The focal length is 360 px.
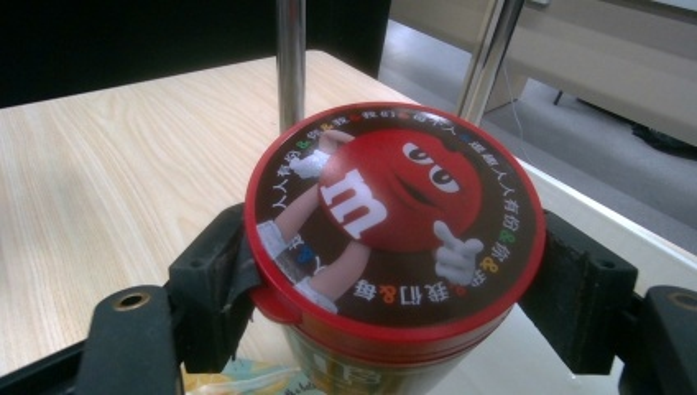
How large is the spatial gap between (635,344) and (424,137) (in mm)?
59

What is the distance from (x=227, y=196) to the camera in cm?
33.5

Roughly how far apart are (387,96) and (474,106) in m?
0.26

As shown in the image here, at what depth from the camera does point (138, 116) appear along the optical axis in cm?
42.5

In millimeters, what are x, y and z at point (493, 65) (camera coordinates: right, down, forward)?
(100, -91, 245)

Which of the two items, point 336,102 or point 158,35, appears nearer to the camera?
point 336,102

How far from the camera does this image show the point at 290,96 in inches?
6.23

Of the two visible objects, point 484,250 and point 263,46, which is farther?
point 263,46

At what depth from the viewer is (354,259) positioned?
0.228 feet

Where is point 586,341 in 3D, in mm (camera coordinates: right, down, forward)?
(48, 29, 71)

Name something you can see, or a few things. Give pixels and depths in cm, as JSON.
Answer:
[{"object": "lid", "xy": [395, 218], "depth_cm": 7.5}]

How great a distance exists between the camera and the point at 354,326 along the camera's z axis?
0.205ft

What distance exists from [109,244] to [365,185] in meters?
0.28

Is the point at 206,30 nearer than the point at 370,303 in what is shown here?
No

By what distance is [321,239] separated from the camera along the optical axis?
7.2 centimetres

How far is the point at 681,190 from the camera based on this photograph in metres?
1.50

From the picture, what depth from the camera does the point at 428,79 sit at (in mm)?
2047

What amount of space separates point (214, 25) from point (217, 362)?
630mm
